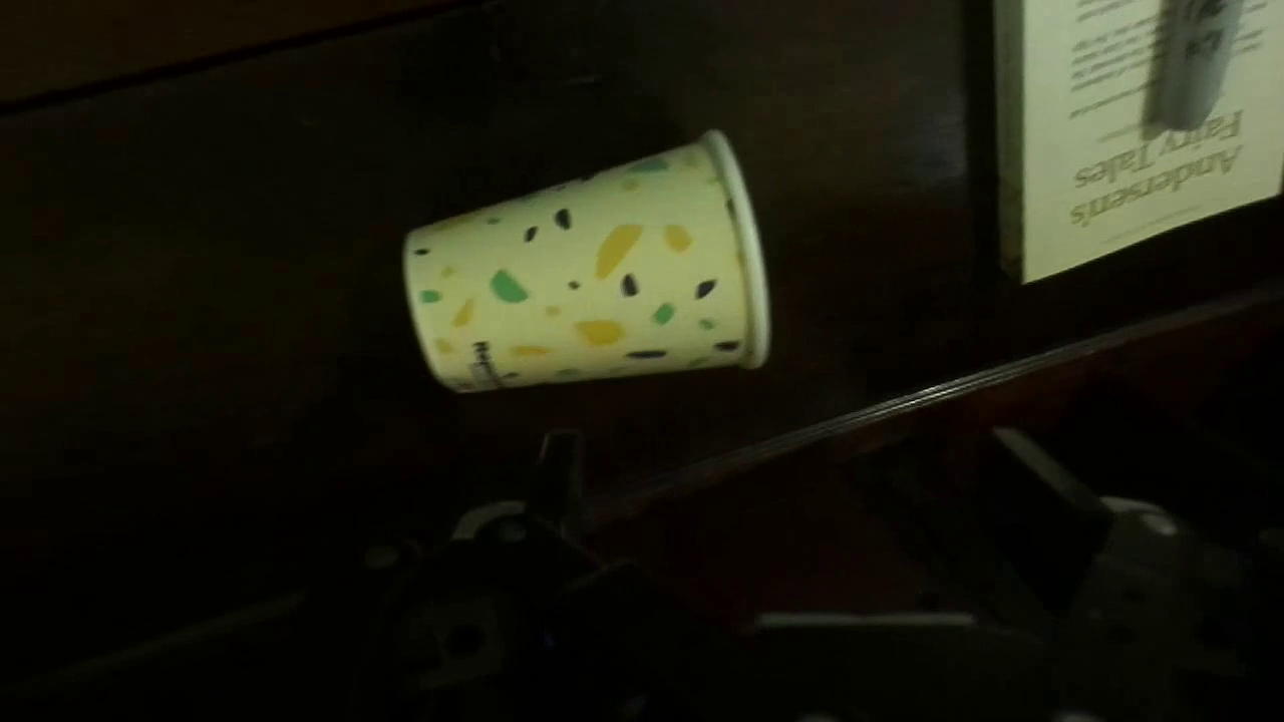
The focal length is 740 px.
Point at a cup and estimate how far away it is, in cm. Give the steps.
Location: (586, 276)
Edge pixels: (411, 320), (760, 244)
Apparent size = sqrt((760 - 411)^2 + (320 - 244)^2) = 357 px
Physical size ≈ 11.0 cm
Depth = focal length * physical size / apparent size = 740 * 11.0 / 357 = 22.8 cm
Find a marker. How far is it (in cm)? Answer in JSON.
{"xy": [1198, 70], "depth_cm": 28.7}
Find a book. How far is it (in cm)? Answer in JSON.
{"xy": [1107, 149], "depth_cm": 31.3}
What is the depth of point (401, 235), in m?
0.280
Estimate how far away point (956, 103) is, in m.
0.309
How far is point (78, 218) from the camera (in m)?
0.251
